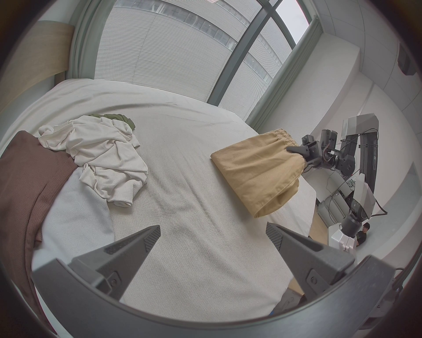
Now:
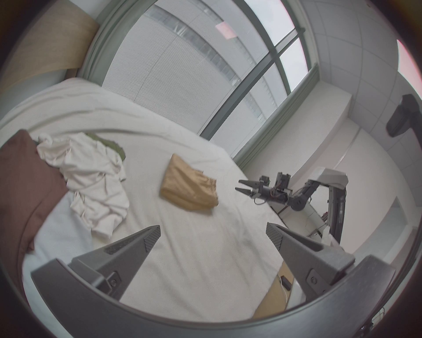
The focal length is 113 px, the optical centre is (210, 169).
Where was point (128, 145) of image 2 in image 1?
[135, 117]
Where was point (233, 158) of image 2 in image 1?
[245, 121]
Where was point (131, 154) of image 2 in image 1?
[140, 123]
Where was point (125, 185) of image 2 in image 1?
[140, 151]
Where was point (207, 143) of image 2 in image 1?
[216, 108]
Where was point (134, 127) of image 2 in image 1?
[137, 101]
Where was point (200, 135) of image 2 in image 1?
[207, 102]
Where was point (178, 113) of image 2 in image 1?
[179, 83]
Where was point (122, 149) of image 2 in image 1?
[129, 120]
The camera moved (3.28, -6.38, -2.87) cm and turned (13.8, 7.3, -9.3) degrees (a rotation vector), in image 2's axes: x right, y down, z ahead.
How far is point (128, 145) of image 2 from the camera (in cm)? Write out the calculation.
Same point in image 1: (135, 117)
Lens distortion: too large to triangulate
Estimated depth ≈ 40.5 cm
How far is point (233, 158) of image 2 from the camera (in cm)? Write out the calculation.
Same point in image 1: (245, 121)
Lens distortion: small
Corrected for the turn = (245, 121) rotated by (-13.8, -7.3, 9.3) degrees = (233, 156)
Disparity in y = 156 - 158 = -2 px, too small to triangulate
Estimated depth ≈ 198.6 cm
